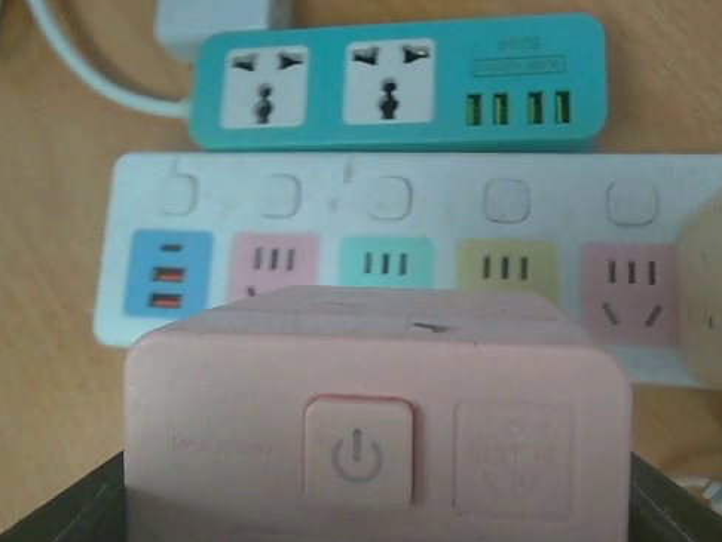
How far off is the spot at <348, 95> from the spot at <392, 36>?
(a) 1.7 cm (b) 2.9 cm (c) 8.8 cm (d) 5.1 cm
b
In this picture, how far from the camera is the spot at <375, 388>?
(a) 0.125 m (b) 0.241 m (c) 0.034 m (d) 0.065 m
d
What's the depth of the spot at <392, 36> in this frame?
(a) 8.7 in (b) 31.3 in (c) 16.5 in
a
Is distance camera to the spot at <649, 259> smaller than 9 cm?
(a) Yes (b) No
b
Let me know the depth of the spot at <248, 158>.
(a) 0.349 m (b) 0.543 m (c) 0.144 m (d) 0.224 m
d
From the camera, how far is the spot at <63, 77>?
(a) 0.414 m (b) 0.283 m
b
